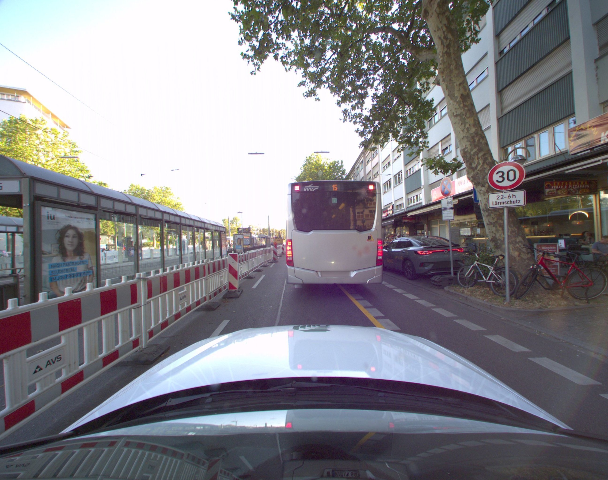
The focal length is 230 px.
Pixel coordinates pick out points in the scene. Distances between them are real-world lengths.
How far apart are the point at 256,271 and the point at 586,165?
12.3 metres

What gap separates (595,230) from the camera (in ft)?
26.0

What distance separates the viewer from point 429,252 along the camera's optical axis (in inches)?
304

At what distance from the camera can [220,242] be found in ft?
49.5

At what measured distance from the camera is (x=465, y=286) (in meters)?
6.14

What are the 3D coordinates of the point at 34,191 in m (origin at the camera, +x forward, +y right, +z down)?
(4.06, -4.88, -0.82)

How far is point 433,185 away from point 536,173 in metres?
10.6

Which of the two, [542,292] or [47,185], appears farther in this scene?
[542,292]

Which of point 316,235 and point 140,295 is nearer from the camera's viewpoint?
point 140,295

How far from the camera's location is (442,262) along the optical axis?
767 cm

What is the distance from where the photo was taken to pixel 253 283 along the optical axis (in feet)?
26.5

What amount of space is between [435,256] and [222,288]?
6823 millimetres

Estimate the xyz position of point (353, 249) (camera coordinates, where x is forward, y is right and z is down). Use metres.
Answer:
(5.79, 1.14, 0.29)

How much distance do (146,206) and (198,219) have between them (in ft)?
15.1

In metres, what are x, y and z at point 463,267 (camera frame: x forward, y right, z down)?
(6.47, 4.42, 0.80)

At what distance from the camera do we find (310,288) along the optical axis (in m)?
5.76

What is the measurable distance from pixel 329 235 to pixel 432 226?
52.3 feet

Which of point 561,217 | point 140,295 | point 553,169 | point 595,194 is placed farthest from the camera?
point 561,217

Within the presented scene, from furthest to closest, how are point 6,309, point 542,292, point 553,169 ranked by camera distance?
point 553,169
point 542,292
point 6,309

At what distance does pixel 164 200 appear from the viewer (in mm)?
55379

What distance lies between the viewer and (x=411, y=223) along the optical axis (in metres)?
21.8

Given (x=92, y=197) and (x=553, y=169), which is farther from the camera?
(x=553, y=169)

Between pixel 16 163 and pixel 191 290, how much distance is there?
12.4 ft
